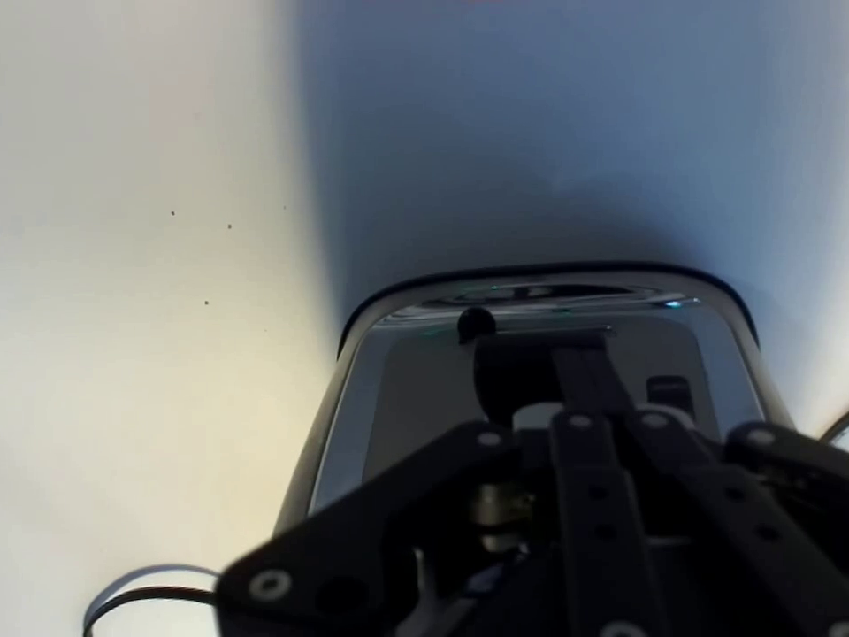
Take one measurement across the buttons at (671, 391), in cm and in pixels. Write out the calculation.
True size ≈ 1.3 cm
Opposite edges: (646, 382), (693, 400)
Apparent size = √((693 - 646)² + (400 - 382)²) = 50 px
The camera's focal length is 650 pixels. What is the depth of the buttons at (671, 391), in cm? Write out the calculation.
Distance = focal length · true size / apparent size = 650 · 1.3 / 50 = 16.9 cm
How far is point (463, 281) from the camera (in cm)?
26.4
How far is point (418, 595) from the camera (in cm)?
10.3
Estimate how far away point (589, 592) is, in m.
0.075
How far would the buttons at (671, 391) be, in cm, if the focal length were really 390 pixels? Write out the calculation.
Distance = focal length · true size / apparent size = 390 · 1.3 / 50 = 10.1 cm
